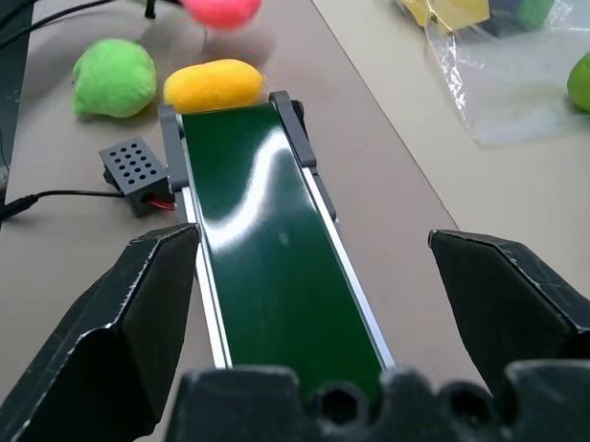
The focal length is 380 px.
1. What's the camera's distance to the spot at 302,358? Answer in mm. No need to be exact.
200 mm
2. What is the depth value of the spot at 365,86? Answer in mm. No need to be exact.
439 mm
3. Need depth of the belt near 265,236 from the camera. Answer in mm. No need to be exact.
245 mm
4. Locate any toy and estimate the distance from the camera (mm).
219,5, 365 mm
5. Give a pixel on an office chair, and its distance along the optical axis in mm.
This photo doesn't show any office chair.
